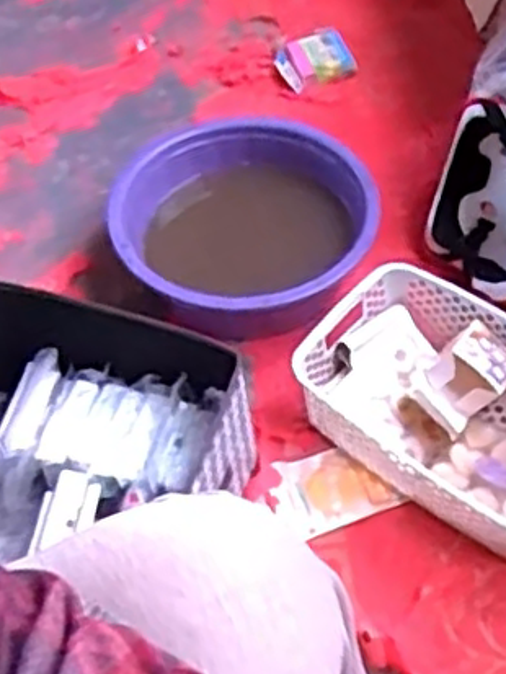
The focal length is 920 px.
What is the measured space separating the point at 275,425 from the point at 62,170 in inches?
20.88

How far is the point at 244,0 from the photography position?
147.6 cm

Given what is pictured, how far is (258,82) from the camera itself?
1.339 meters

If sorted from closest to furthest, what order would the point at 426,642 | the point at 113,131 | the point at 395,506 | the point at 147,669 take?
the point at 147,669 < the point at 426,642 < the point at 395,506 < the point at 113,131

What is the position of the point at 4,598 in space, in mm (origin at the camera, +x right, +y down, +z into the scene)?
(-82, 86, 323)

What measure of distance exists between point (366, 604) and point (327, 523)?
0.091 meters

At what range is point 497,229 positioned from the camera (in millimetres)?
1080

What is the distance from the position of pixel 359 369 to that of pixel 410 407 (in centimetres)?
6.4

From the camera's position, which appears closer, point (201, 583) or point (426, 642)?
point (201, 583)

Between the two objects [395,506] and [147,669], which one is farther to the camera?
[395,506]

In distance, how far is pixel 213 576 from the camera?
0.368 m

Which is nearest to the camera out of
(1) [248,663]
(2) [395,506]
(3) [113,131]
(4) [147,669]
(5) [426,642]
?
(4) [147,669]

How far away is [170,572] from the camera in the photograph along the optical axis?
37.1 centimetres

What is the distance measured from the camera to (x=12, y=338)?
988mm

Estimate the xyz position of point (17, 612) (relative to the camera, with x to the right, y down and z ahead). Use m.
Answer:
(-0.077, 0.091, 0.323)

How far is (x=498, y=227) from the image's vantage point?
1.080 m

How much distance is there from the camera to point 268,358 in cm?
102.6

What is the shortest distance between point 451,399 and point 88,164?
62.1 cm

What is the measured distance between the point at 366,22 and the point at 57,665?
129.3 centimetres

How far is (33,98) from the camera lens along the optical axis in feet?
4.485

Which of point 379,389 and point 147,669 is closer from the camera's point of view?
point 147,669

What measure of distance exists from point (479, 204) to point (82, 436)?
531 millimetres

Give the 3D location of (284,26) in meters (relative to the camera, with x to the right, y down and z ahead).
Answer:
(0.051, -0.492, 1.430)
